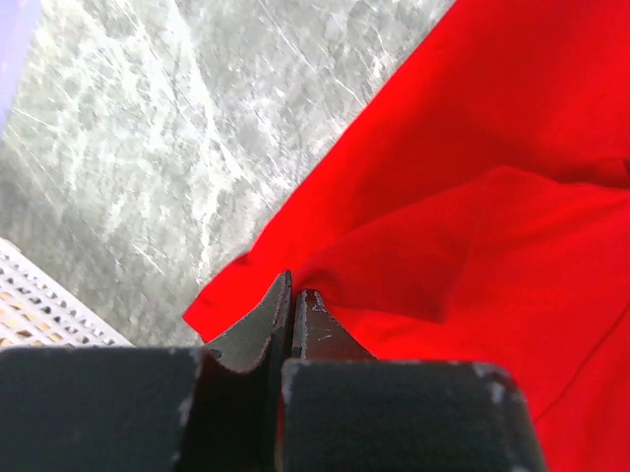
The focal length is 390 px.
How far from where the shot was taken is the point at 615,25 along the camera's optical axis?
164mm

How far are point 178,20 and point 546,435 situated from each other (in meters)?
0.31

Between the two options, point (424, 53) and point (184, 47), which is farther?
point (184, 47)

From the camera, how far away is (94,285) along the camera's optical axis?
11.29 inches

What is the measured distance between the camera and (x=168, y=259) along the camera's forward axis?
263 mm

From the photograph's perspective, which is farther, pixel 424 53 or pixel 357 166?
pixel 357 166

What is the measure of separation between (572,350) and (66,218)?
0.33 meters

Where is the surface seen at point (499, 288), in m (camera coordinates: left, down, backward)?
(-0.096, 0.026, -0.198)

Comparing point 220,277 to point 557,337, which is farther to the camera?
point 220,277

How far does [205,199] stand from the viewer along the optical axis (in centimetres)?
24.2

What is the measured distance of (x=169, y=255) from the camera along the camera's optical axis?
0.26 meters

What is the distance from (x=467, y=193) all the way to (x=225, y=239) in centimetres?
14.6

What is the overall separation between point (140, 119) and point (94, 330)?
0.509ft

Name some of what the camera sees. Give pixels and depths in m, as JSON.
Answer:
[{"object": "red t-shirt", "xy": [472, 197], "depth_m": 0.193}]

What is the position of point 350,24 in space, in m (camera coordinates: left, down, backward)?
(-0.019, -0.109, -0.193)

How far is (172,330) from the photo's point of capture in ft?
0.92

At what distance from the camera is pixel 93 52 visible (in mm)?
233

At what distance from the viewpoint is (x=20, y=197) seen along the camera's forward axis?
0.28m
